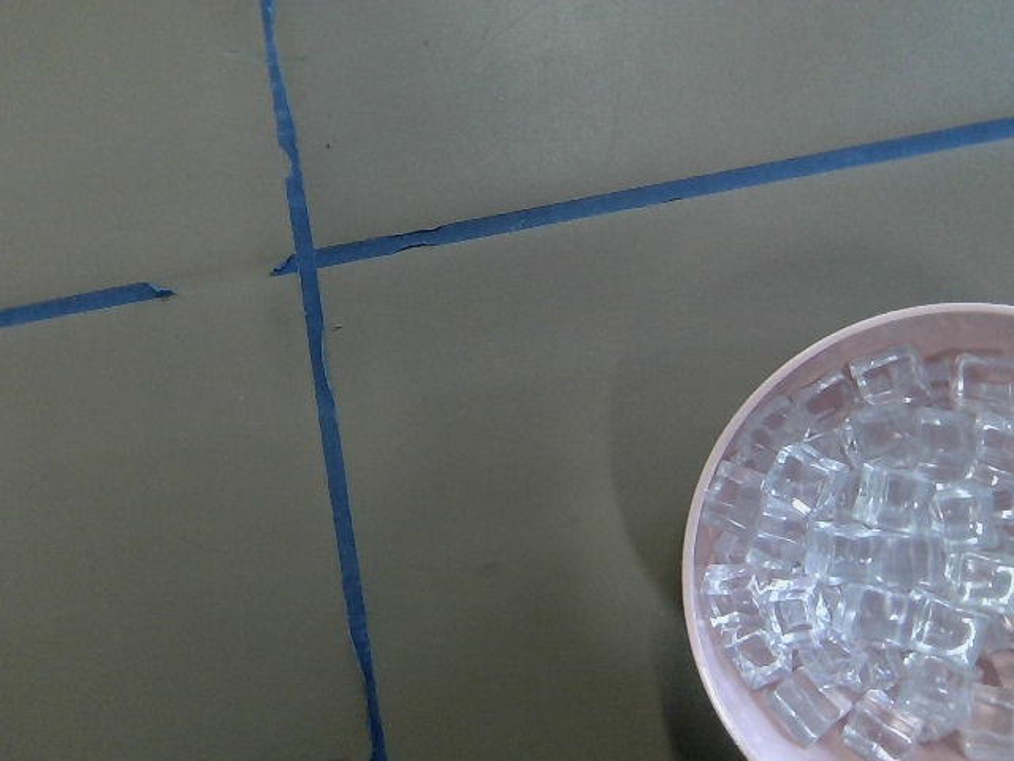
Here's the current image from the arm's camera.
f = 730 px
**Edge to edge, how wide is the ice at (808, 709)?
1: 5.0 centimeters 2: 1.5 centimeters 3: 2.7 centimeters 4: 9.2 centimeters**
3

